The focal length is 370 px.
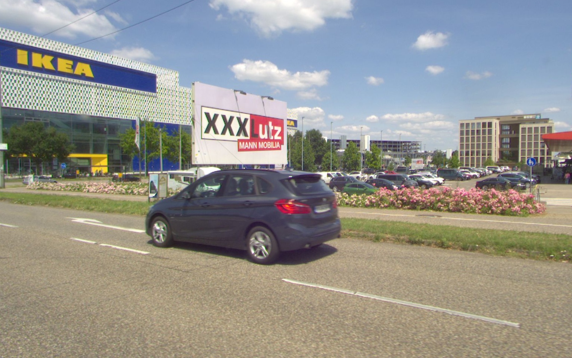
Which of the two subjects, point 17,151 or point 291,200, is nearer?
point 291,200

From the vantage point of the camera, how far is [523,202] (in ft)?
39.3

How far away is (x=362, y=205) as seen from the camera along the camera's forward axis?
1388 centimetres

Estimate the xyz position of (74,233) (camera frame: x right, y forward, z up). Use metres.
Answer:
(-5.21, 9.58, -1.29)

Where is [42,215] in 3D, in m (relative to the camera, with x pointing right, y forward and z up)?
(-8.40, 13.43, -1.20)

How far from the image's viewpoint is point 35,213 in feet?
46.3

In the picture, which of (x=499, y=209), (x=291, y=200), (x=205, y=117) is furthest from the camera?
(x=205, y=117)

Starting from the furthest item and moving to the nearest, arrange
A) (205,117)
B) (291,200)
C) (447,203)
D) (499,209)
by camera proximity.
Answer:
1. (205,117)
2. (447,203)
3. (499,209)
4. (291,200)

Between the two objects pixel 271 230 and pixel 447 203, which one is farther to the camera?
pixel 447 203

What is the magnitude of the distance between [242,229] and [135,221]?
6424 millimetres

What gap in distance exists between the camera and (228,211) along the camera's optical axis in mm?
6678

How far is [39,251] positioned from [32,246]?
21.0 inches

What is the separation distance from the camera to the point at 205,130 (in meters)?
20.4

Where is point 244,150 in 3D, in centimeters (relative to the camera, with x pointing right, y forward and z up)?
(-251, 2281, 166)

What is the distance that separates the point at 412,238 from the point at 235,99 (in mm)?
16550

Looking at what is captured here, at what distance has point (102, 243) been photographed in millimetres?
8163

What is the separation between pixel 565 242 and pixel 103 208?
14.8m

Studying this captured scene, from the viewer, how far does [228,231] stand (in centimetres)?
661

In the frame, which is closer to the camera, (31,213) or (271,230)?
(271,230)

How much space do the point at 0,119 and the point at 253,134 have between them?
26114 millimetres

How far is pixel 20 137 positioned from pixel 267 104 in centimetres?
6982

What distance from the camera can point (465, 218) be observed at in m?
10.6

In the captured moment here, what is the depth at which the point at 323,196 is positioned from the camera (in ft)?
19.6
